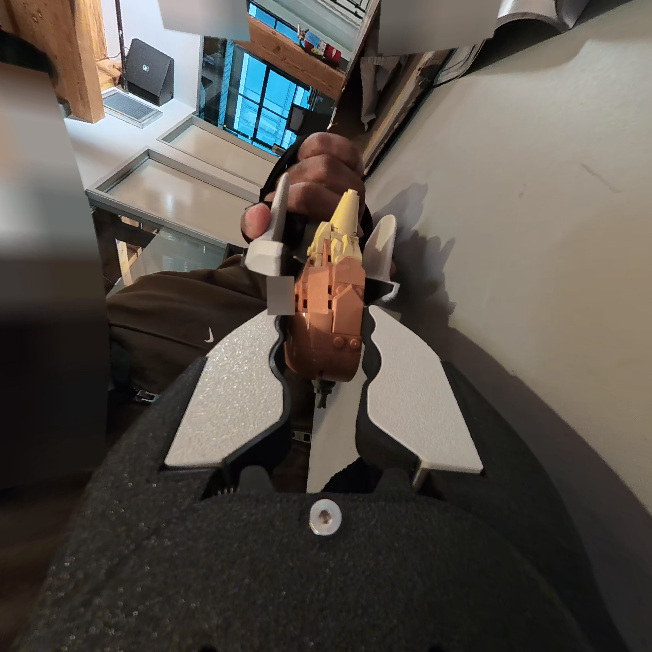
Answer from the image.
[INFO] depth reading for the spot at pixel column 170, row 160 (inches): 113.9
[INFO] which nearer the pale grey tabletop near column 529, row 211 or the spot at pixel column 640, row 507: spot at pixel column 640, row 507
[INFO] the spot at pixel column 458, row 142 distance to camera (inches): 8.2
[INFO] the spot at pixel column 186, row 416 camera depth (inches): 2.8
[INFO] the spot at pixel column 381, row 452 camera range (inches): 2.8
